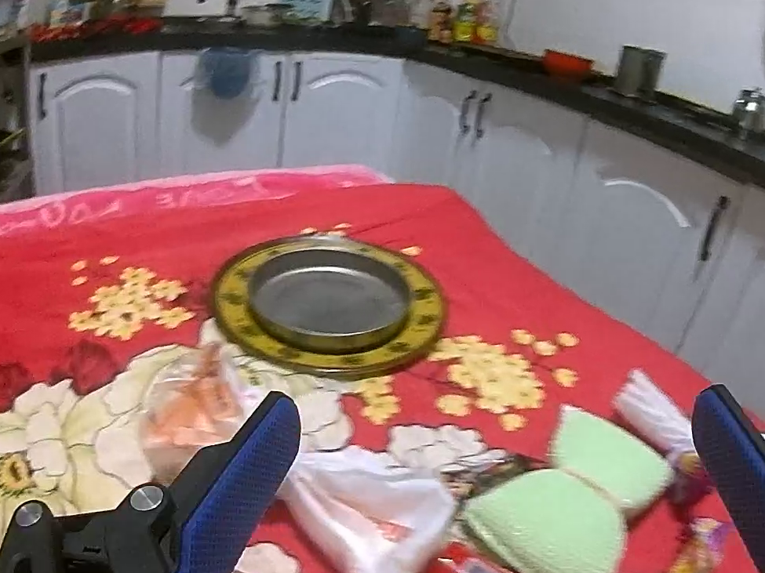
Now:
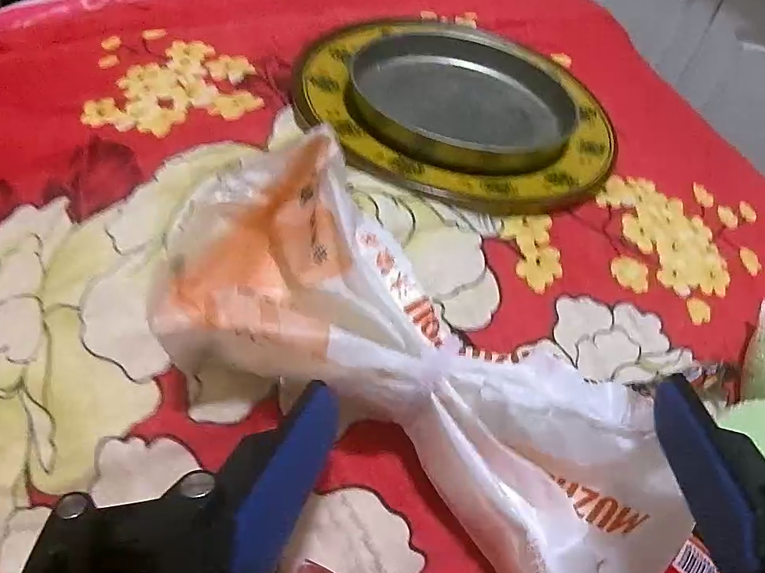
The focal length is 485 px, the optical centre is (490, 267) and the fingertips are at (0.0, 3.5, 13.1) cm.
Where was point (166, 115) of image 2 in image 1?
[128, 325]
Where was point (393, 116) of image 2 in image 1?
[278, 321]
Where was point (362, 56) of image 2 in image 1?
[258, 275]
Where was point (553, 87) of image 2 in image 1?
[396, 278]
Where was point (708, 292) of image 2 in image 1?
[521, 407]
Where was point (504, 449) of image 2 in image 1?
[335, 502]
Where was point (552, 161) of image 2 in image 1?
[394, 335]
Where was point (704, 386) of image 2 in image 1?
[501, 470]
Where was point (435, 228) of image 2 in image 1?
[308, 392]
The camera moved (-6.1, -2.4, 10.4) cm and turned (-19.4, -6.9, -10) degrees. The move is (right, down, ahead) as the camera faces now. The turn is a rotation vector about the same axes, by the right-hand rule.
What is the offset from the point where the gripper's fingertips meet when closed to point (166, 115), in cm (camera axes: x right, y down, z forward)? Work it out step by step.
In image 1: (128, 325)
Lens distortion: too large to triangulate
Depth ≈ 19.6 cm
Right of the camera ≈ -16.4 cm
Down from the camera ≈ -7.7 cm
From the fingertips = (right, down, depth) − fingertips = (-16.4, -7.7, 19.6) − (0.0, 3.5, 13.1) = (-16.4, -11.2, 6.5) cm
Is that point where the fingertips would close? no
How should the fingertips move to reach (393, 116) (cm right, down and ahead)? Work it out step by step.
In image 1: (278, 321)
Lens distortion: too large to triangulate
Depth ≈ 22.6 cm
Right of the camera ≈ -4.8 cm
Down from the camera ≈ -7.4 cm
From the fingertips = (right, down, depth) − fingertips = (-4.8, -7.4, 22.6) − (0.0, 3.5, 13.1) = (-4.8, -10.9, 9.5) cm
Is that point where the fingertips would close? no
